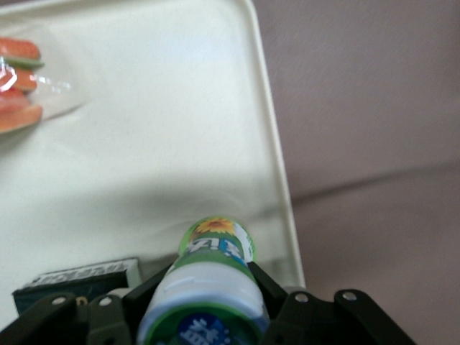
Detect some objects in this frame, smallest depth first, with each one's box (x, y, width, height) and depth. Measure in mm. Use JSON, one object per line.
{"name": "black box", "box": [12, 258, 130, 57], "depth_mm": 174}
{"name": "white tray", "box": [0, 0, 303, 327], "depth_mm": 185}

